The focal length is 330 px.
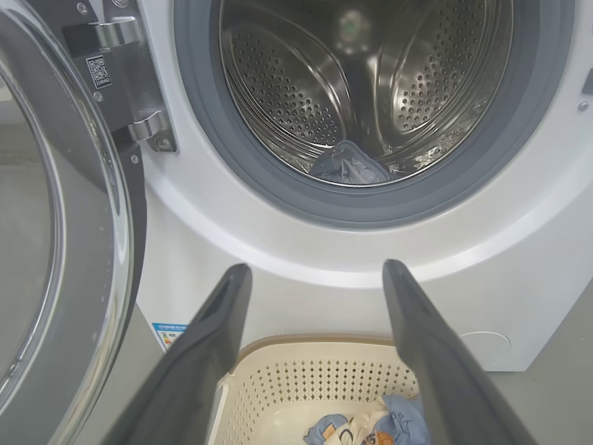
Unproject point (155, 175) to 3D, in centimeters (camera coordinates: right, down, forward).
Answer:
(-14.3, -4.8, 34.9)

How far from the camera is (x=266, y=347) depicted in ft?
1.48

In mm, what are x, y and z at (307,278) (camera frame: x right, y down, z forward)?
(14, 68, 411)

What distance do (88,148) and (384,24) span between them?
20.50 inches

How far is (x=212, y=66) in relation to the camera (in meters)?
0.29

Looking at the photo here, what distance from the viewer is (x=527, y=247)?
0.35 meters

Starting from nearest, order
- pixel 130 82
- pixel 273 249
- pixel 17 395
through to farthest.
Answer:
pixel 17 395, pixel 130 82, pixel 273 249

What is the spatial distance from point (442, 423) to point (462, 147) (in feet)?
1.16

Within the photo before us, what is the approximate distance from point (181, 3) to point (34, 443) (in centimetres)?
29.7

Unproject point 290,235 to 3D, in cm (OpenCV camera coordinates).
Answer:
(-0.7, 1.5, 39.4)

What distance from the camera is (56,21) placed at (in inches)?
8.12

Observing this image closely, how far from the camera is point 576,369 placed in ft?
1.68

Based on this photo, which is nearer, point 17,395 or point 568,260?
point 17,395

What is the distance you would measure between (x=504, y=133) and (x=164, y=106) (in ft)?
1.04

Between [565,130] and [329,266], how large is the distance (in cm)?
28.4

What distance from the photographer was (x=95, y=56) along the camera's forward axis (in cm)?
23.7

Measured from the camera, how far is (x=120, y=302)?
195 millimetres

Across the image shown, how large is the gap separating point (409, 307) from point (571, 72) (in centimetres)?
31.2

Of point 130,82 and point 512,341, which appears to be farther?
point 512,341

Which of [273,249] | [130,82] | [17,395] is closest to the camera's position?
[17,395]

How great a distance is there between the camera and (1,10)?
116 millimetres

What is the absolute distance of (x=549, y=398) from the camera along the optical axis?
1.577ft

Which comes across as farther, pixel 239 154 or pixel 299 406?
pixel 299 406
